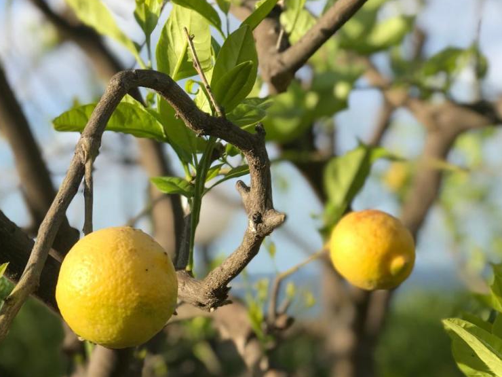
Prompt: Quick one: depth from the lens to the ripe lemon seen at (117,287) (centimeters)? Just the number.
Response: 55.0

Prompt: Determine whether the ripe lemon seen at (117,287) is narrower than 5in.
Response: Yes.

